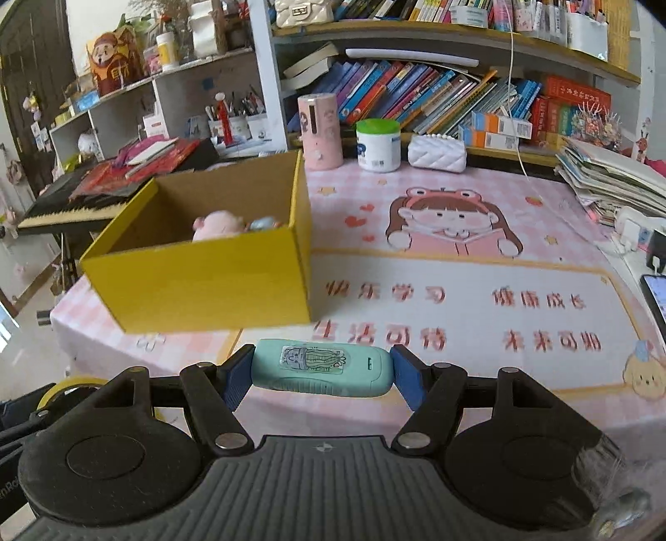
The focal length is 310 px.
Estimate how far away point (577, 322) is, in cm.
27.2
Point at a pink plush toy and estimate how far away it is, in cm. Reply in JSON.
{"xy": [217, 225], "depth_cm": 31.5}
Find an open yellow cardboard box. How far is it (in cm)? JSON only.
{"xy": [208, 283], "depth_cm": 28.0}
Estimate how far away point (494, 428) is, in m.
0.055
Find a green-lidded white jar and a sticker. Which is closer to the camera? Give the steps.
Green-lidded white jar: at (378, 146), depth ~ 57.2 cm
Sticker: at (323, 366), depth ~ 11.9 cm
Depths: 11.9 < 57.2
Closer to the camera: sticker
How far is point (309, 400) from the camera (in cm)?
25.9
